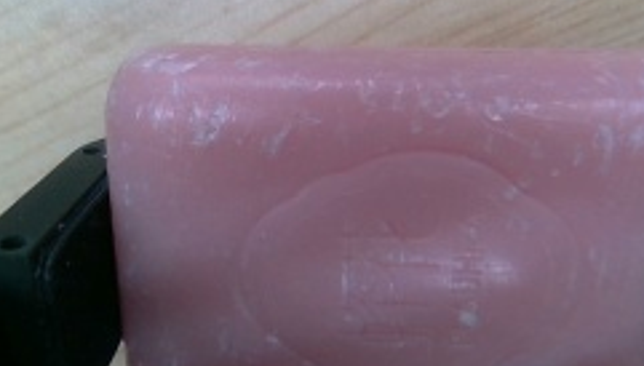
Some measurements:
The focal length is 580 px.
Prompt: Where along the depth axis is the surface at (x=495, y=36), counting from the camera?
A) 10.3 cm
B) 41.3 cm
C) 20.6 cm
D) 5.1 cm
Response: A

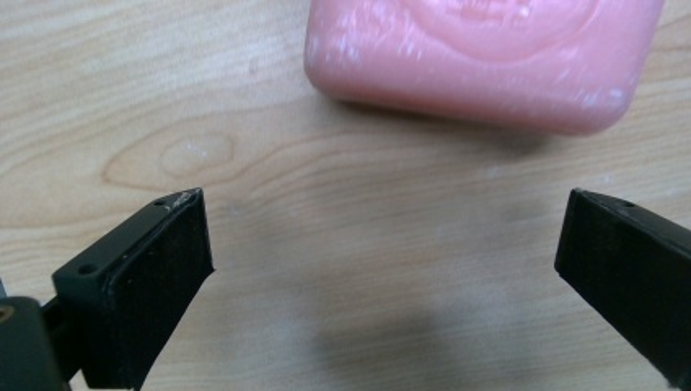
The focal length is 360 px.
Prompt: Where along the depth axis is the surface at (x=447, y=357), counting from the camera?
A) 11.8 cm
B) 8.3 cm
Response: A

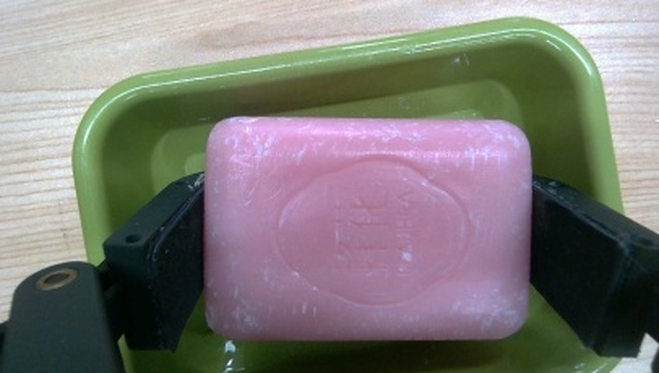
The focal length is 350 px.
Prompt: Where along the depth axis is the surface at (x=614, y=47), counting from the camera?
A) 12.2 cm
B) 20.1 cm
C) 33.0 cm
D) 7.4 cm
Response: A

